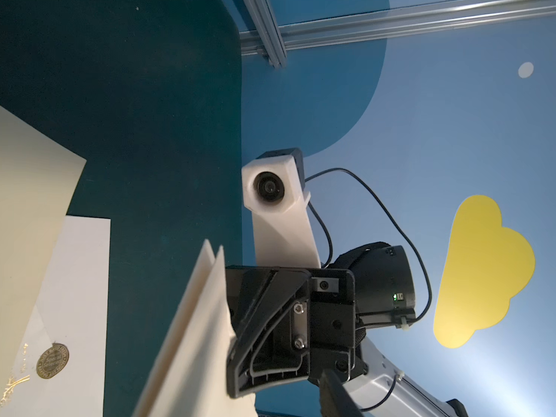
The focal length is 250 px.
The forward offset of the white envelope @ (57, 406) from the gripper's fingertips along the tool axis is six centimetres.
The forward offset of the gold seal @ (54, 359) from the gripper's fingertips along the tool axis is eight centimetres.
The lateral correction needed for the gold seal @ (54, 359) is to the left.
